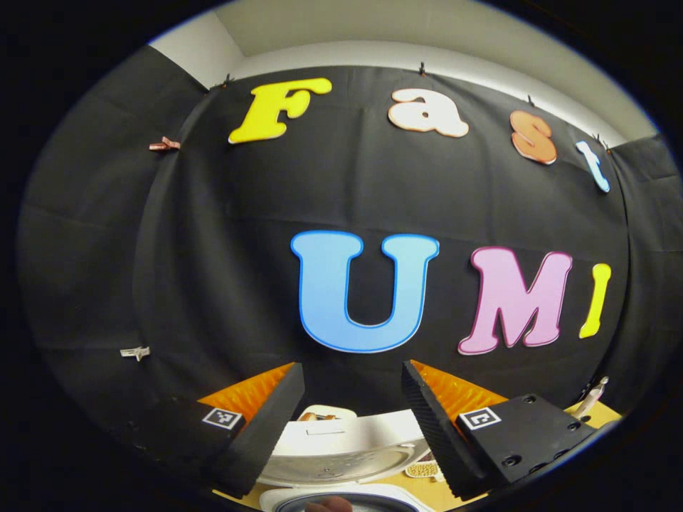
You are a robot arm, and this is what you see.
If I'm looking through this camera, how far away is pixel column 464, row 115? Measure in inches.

It's 19.3 in away.

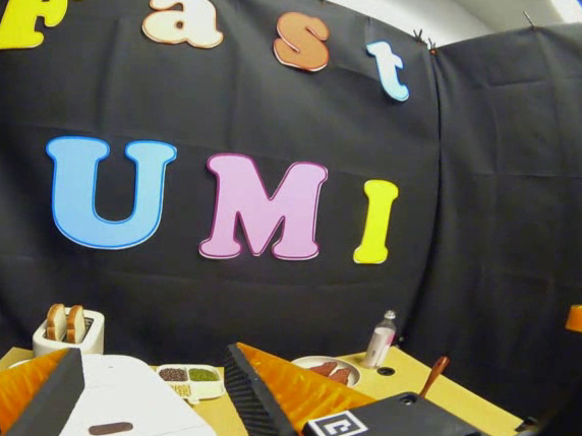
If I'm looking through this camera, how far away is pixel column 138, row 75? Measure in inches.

It's 27.5 in away.

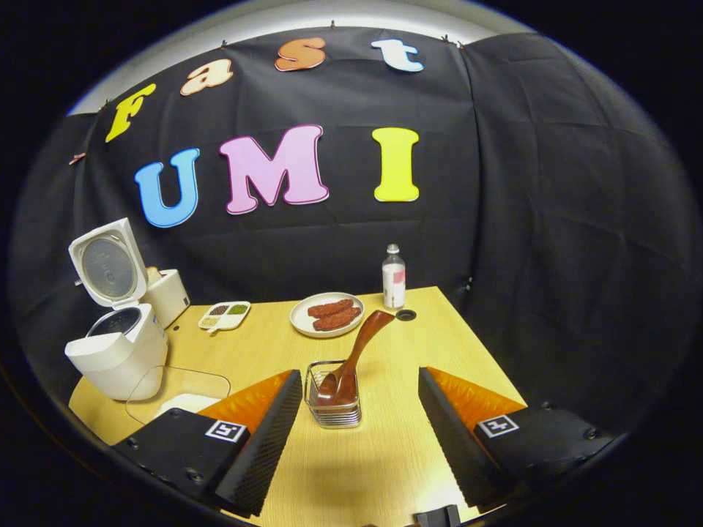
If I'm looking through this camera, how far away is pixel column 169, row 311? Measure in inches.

It's 24.0 in away.

